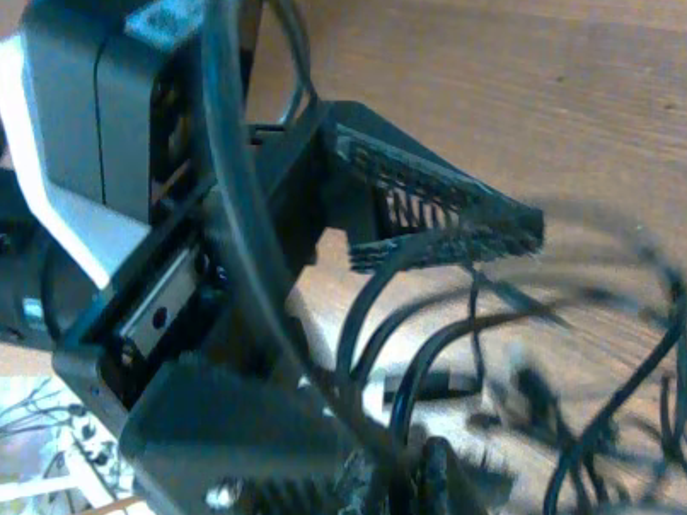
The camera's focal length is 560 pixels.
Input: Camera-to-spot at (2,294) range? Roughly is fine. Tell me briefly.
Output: Close to 18 cm.
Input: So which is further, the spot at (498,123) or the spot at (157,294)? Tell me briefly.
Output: The spot at (498,123) is the more distant one.
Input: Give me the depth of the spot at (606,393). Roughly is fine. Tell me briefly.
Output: That's 41 cm.
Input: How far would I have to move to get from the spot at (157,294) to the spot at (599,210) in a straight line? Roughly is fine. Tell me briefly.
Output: Straight line: 40 cm.
